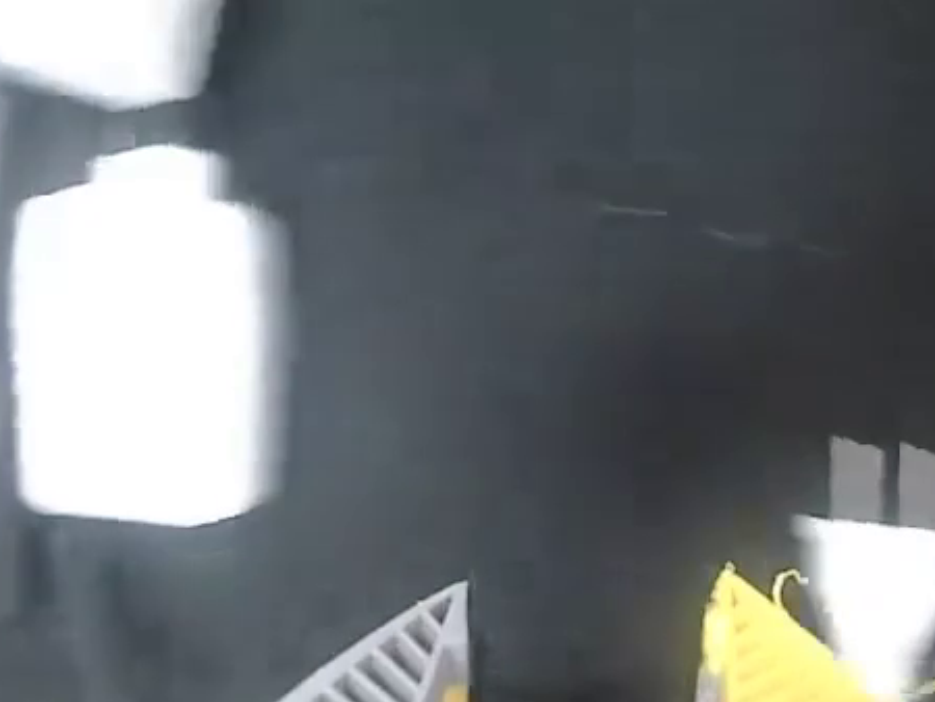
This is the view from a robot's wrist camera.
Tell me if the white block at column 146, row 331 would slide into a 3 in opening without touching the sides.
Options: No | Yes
Yes
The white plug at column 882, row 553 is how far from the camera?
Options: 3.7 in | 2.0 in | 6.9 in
6.9 in
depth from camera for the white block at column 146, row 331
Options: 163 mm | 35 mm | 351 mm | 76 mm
163 mm
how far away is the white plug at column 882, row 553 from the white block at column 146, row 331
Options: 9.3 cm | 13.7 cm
13.7 cm
